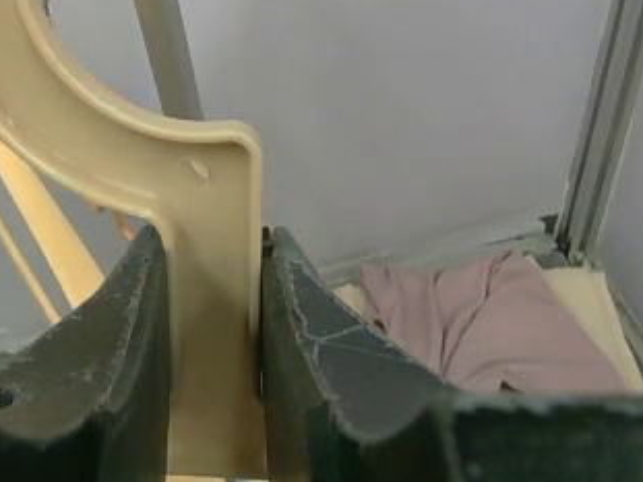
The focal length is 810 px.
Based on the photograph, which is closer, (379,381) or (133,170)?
(379,381)

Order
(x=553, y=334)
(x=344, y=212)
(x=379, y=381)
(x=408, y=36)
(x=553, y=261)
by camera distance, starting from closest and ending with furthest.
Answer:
(x=379, y=381), (x=408, y=36), (x=553, y=334), (x=344, y=212), (x=553, y=261)

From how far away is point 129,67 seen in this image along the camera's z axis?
0.626 metres

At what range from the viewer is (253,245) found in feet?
0.413

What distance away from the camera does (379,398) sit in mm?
78

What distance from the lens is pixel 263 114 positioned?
702 millimetres

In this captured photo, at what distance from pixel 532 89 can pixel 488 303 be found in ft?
0.664

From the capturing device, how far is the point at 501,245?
899mm

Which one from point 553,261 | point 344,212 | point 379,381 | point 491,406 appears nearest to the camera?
point 491,406

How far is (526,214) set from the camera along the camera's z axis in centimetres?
89.9

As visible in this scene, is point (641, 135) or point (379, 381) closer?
point (379, 381)

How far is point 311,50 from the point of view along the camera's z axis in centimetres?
66.7

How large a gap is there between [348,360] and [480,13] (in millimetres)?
648

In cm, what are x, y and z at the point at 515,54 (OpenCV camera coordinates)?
(17.2, -16.8, 73.2)

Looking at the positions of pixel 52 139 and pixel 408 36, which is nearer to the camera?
pixel 52 139

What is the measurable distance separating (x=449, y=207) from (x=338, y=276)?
136 mm

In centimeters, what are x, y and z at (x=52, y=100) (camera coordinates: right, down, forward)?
(-3.9, -2.0, 11.3)

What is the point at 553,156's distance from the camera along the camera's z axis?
844 mm

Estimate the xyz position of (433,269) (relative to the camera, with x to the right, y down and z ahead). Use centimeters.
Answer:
(11.1, 2.7, 84.8)

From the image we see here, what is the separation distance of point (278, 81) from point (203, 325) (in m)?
0.571

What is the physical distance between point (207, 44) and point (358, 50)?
131 mm

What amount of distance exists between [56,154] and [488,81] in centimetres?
67.2

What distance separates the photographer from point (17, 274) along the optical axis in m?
0.760
